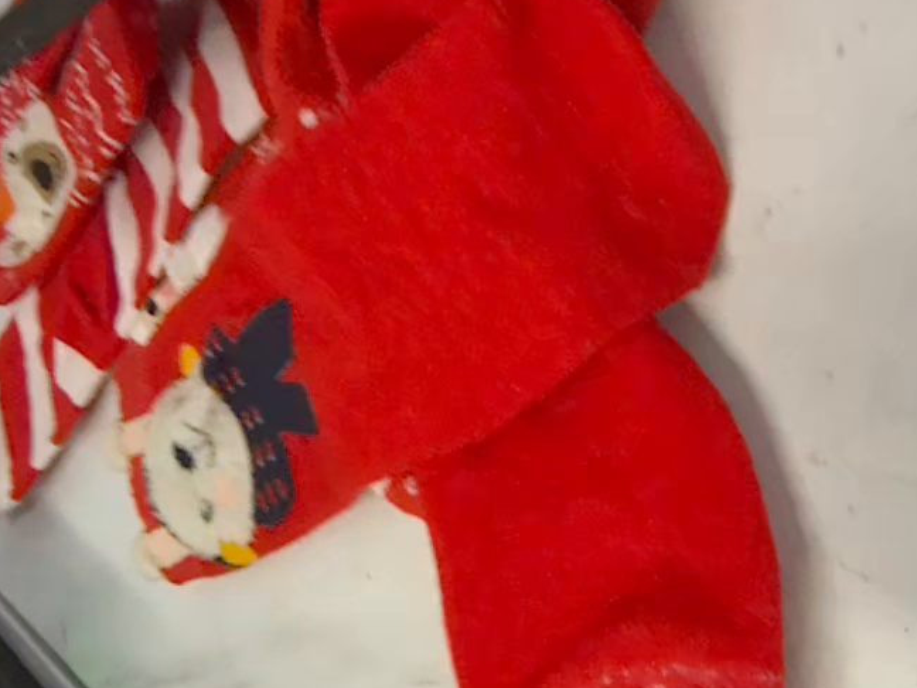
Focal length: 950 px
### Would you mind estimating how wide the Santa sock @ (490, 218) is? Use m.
0.080

